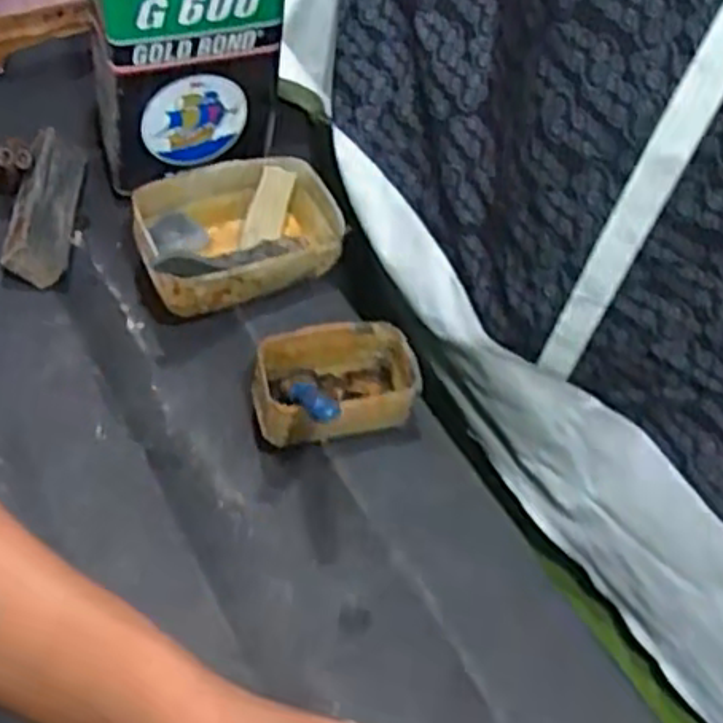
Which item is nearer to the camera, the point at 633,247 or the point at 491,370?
the point at 633,247

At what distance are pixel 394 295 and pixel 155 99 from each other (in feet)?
1.246

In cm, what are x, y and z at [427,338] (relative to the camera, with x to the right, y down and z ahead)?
(7.1, -2.8, 102.3)

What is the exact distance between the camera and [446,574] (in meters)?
0.707

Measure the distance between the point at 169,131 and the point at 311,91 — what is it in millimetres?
241

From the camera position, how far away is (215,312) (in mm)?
819

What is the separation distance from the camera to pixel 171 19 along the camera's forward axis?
725 millimetres

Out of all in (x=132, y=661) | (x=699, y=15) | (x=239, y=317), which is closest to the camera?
(x=132, y=661)

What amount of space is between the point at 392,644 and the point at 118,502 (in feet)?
0.770

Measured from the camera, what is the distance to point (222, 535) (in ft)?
2.372

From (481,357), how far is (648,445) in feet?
0.596

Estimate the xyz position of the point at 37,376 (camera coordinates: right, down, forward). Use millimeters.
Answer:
(-272, 13, 729)

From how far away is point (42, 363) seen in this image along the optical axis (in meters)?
0.734

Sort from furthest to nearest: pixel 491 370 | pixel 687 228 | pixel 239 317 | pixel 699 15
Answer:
pixel 491 370
pixel 239 317
pixel 687 228
pixel 699 15

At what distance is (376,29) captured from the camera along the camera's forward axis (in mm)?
994

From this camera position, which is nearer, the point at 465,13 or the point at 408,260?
the point at 465,13

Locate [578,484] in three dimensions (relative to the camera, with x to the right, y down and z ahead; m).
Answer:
(0.218, 0.123, 0.973)

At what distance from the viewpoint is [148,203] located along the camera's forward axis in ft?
2.551

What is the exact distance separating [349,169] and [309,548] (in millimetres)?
490

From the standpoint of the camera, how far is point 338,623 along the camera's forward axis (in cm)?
69.7

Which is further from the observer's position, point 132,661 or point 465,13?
point 465,13

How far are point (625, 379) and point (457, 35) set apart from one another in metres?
0.366

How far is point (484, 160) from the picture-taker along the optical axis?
2.845 feet
